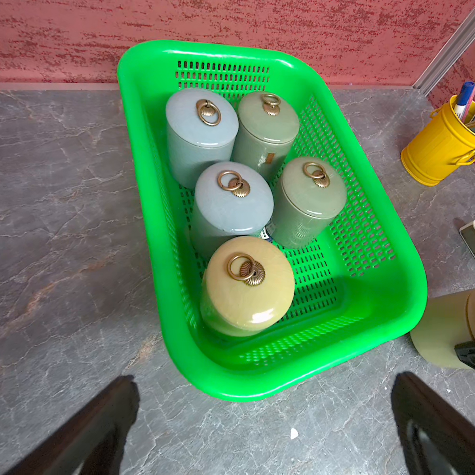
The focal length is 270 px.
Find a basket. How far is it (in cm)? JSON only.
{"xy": [250, 388], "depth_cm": 18.9}
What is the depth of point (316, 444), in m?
0.27
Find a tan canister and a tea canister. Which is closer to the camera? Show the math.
Tan canister: at (247, 287), depth ≈ 21.8 cm
Tea canister: at (463, 325), depth ≈ 27.6 cm
Comparison: 21.8 < 27.6
Answer: tan canister
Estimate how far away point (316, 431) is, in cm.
27.9
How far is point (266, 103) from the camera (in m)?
0.32
